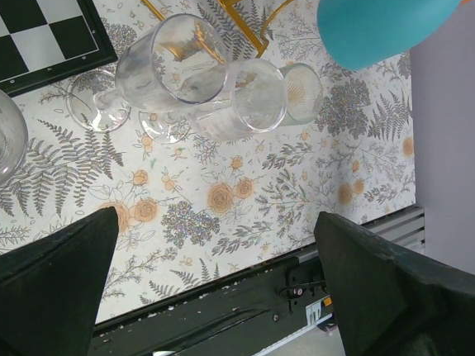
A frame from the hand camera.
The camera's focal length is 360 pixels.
Q1. How far do I need to slide sideways to line up with the black-and-white chessboard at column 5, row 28 (cm)? Round it. Say it as you would aloud.
A1. Left twenty centimetres.

Q2. Distance, please: fingertips to the floral cloth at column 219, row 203. Answer in cm. Round it. Say it as you would aloud.
A2. Thirty-three centimetres.

Q3. Would the black-and-white chessboard remain out ahead of the end effector after it moves 40 centimetres forward? True or false?
A3. False.

